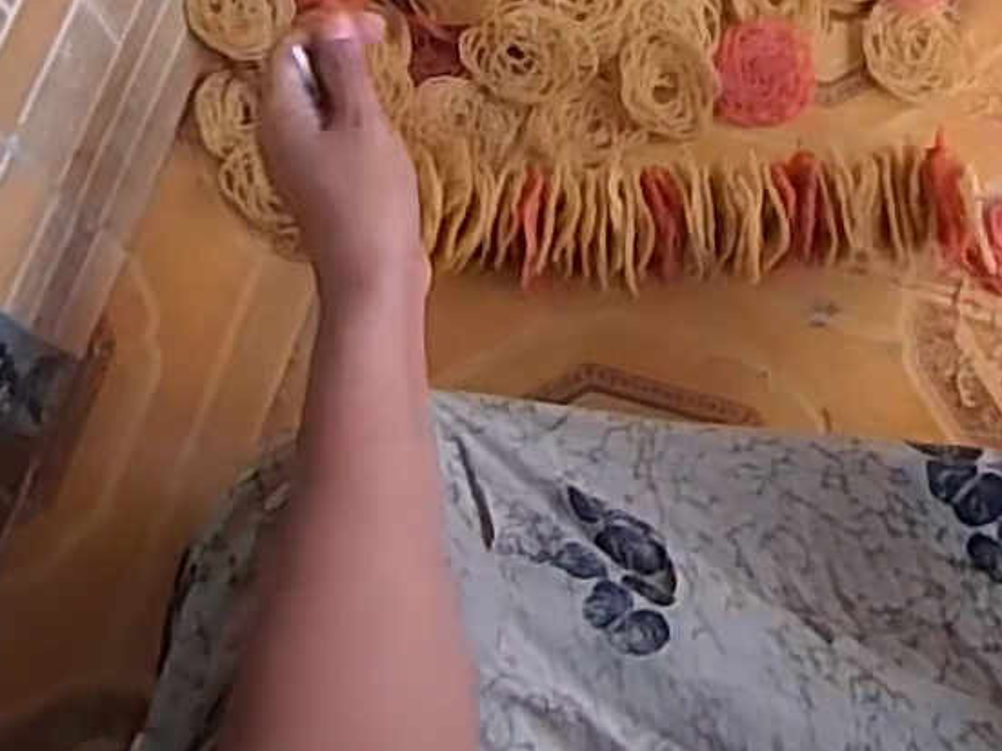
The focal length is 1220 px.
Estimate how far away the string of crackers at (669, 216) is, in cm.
63.2
